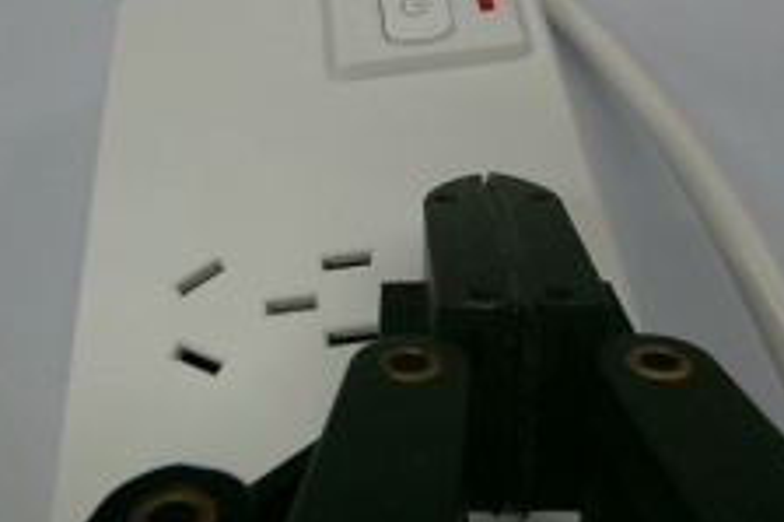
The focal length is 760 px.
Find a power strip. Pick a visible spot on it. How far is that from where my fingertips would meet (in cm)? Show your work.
Where the fingertips would meet: pixel (478, 236), depth ≈ 11.2 cm
Power strip: pixel (323, 89), depth ≈ 14.1 cm
Ahead = object depth − fingertip depth = 14.1 − 11.2 = 2.9 cm
Right of the fingertips ≈ -2.6 cm
Down from the fingertips ≈ -2.6 cm
Total distance = √(ahead² + right² + down²) = √(2.9² + (-2.6)² + (-2.6)²) = 4.7 cm
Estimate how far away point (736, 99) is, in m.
0.168
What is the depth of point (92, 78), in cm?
18.1
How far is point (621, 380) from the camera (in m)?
0.069
